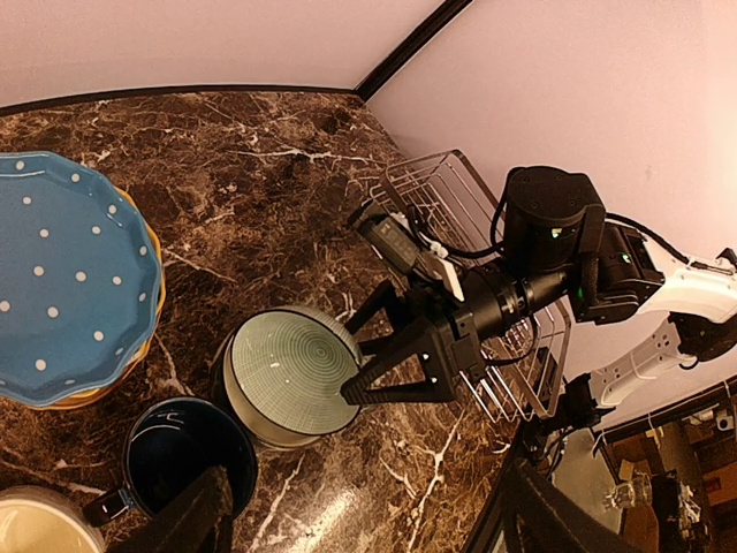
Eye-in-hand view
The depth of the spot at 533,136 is 701 mm.
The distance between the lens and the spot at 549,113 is 666 mm.
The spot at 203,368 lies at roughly 327 mm from the camera.
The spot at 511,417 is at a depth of 601 mm.
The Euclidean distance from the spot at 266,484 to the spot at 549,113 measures 766 mm.
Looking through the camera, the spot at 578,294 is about 281 mm away.
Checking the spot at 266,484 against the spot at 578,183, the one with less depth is the spot at 578,183.
